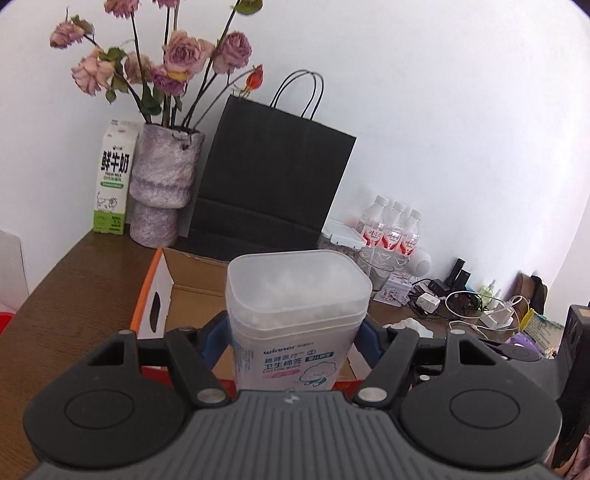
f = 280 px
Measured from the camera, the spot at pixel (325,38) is 48.8 centimetres away.
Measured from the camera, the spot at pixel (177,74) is 31.2 centimetres away.
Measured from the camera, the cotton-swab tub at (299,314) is 10.7 centimetres away.
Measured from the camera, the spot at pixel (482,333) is 65.5 centimetres away.
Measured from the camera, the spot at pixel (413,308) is 66.8 centimetres away.
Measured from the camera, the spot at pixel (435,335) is 58.2 centimetres away.
